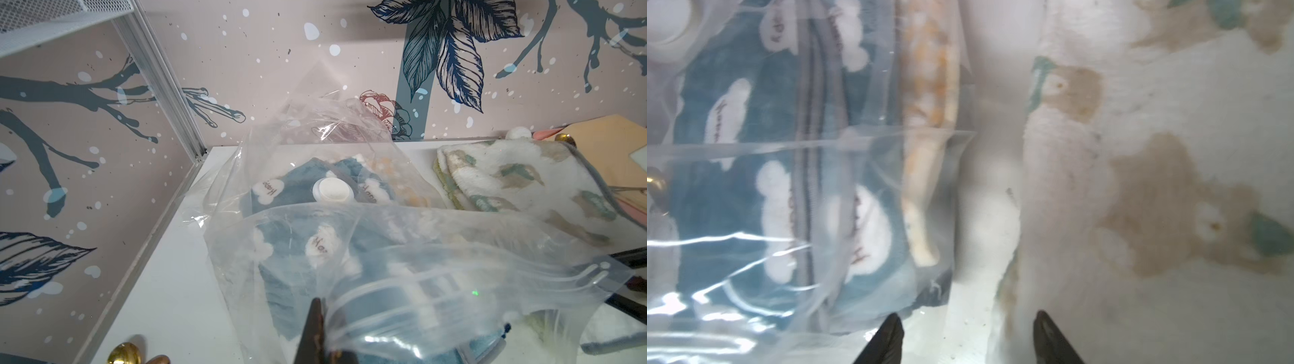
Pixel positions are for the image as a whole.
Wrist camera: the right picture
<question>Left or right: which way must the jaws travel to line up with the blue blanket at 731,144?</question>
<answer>I'm going with left.</answer>
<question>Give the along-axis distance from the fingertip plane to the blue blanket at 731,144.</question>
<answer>About 12.4 centimetres, forward only.</answer>
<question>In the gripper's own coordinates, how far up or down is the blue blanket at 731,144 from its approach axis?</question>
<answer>2.3 centimetres up relative to the gripper axis.</answer>
